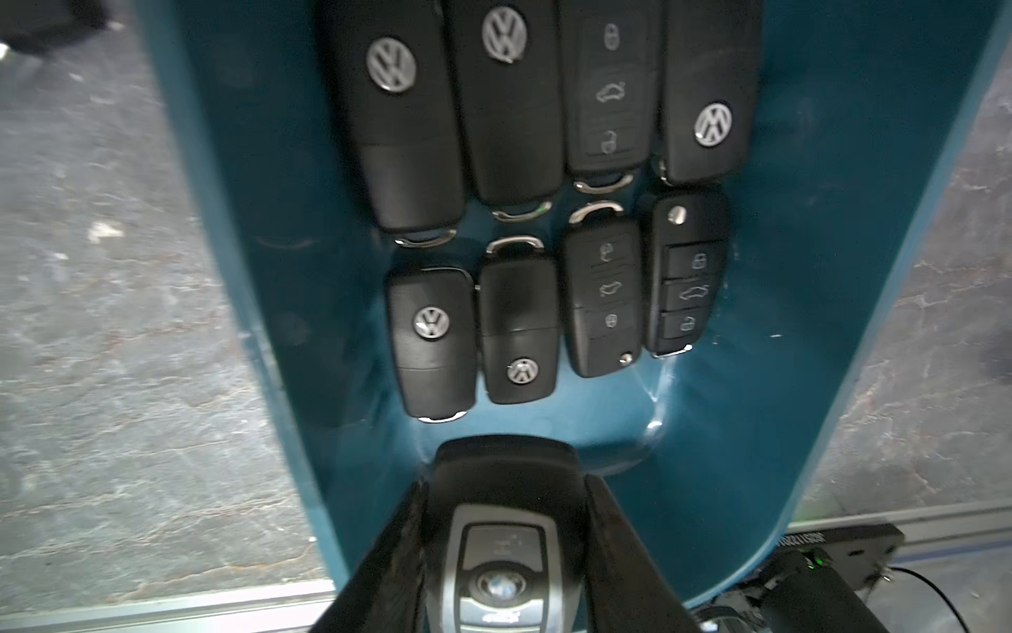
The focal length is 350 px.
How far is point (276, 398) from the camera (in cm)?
7.9
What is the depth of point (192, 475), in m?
0.16
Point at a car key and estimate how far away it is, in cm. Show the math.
Location: (430, 295)
Edge pixels: (391, 347), (476, 342)
Size in the image = √((476 − 391)² + (347 − 342)²) = 85 px
True size ≈ 3.1 cm
Distance = focal length × true size ÷ size in the image = 350 × 3.1 ÷ 85 = 12.8 cm
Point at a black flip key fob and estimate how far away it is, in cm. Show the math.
Location: (518, 282)
Edge pixels: (515, 236), (522, 402)
Size in the image = √((522 − 515)² + (402 − 236)²) = 166 px
True size ≈ 6.6 cm
Distance = focal length × true size ÷ size in the image = 350 × 6.6 ÷ 166 = 13.9 cm
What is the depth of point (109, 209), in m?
0.12
